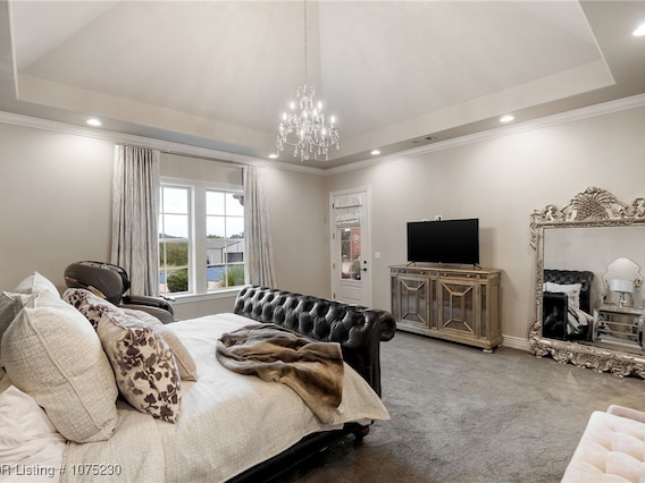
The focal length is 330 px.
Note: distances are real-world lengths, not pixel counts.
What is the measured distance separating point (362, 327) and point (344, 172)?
4.34 m

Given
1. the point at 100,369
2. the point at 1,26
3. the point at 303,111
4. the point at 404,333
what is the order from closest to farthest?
the point at 100,369 → the point at 1,26 → the point at 303,111 → the point at 404,333

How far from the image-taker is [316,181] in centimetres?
640

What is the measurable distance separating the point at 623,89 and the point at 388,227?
310 centimetres

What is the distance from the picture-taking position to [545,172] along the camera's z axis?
4048mm

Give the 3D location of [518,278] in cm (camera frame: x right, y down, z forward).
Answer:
(242, 46, 427)

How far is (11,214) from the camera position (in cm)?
336

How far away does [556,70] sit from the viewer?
3.46 metres

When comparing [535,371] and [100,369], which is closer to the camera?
[100,369]

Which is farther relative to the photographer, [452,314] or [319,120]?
[452,314]

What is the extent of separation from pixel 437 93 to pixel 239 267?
12.2ft

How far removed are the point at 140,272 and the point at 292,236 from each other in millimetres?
2600

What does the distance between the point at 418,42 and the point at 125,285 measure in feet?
13.6

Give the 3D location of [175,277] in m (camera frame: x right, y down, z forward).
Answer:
(-2.09, 0.50, 4.64)

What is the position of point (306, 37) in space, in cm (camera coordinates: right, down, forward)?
(-19, -223, 365)

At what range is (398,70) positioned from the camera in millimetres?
3917

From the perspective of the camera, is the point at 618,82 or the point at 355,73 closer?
the point at 618,82

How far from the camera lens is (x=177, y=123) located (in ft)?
13.5

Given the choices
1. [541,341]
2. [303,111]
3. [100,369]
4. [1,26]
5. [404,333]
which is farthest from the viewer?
[404,333]

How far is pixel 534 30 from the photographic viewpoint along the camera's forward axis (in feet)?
10.2

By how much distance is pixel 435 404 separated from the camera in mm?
2835

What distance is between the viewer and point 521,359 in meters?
3.90

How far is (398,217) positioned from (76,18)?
4.50 m
